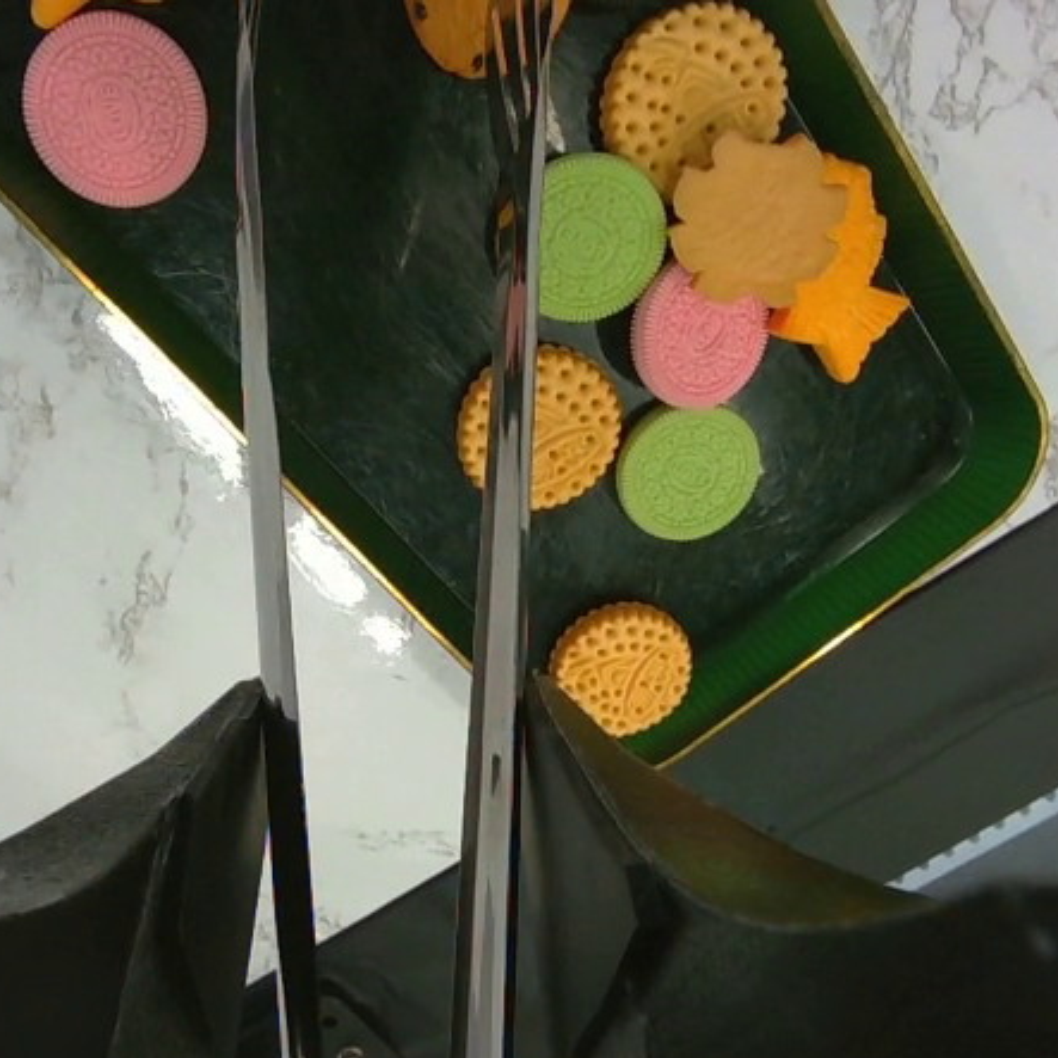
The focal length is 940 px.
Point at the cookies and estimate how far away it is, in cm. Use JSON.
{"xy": [603, 237], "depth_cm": 24.6}
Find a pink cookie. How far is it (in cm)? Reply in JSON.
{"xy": [115, 108], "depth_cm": 23.1}
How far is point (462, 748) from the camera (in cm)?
33.4
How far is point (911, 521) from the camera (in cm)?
30.4
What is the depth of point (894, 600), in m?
0.297
